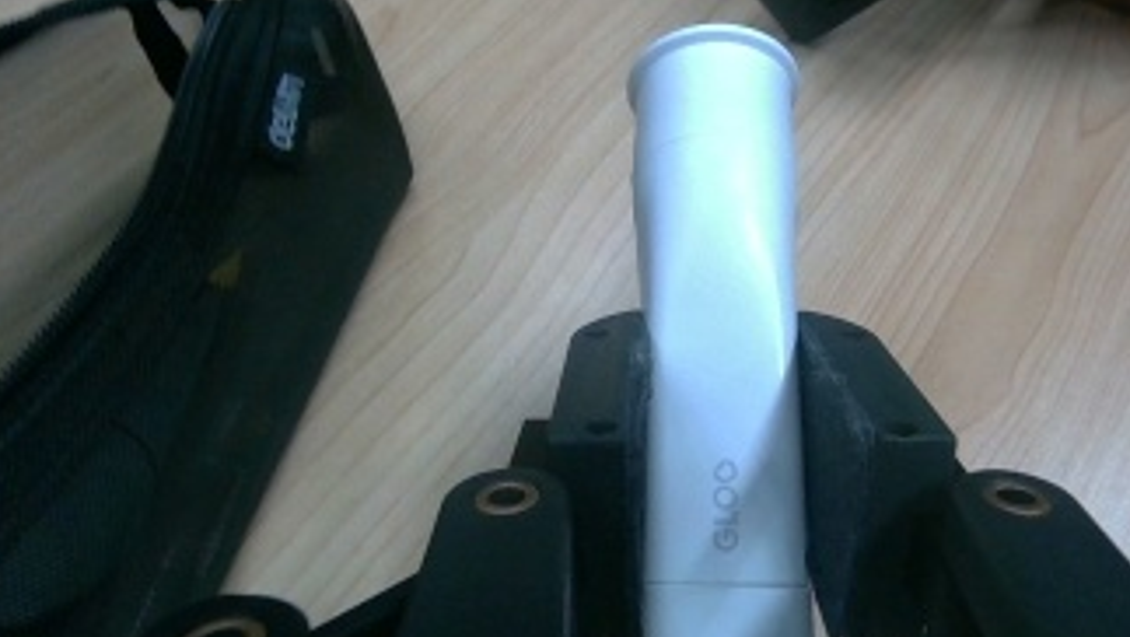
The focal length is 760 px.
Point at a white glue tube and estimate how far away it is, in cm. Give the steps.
Position in the image: (718, 337)
Endpoints: (652, 361), (795, 359)
Size in the image = sqrt((795 - 652)^2 + (361 - 359)^2) = 143 px
True size: about 1.9 cm
Depth = focal length * true size / size in the image = 760 * 1.9 / 143 = 10.1 cm
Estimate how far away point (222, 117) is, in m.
0.133
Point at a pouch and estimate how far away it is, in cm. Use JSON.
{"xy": [131, 355], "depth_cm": 11.1}
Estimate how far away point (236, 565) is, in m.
0.170
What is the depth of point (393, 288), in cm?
20.7
